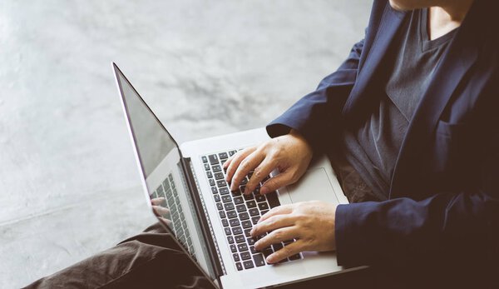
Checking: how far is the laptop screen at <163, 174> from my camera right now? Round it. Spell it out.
One hundred fifty-three centimetres

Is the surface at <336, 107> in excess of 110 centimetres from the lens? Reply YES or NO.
YES

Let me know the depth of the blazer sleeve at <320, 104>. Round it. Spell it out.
One hundred sixty-four centimetres

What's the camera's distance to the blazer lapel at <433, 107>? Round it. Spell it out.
One hundred forty-one centimetres

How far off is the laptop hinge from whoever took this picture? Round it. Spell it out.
One hundred fifty-seven centimetres

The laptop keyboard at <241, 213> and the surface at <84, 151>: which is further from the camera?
The surface at <84, 151>

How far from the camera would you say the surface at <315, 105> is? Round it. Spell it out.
One hundred sixty-four centimetres

